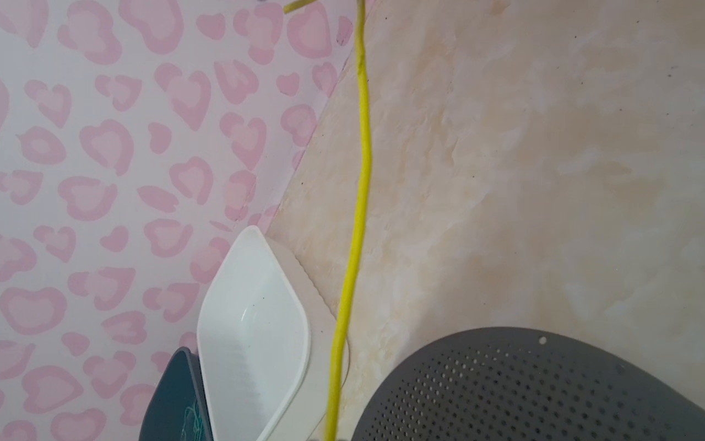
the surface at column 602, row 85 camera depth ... 0.272 m
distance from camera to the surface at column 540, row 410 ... 0.160 m
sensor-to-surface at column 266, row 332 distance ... 0.461 m
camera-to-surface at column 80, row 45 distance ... 0.432 m
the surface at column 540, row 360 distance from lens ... 0.168 m
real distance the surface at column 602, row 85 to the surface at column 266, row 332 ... 0.404 m
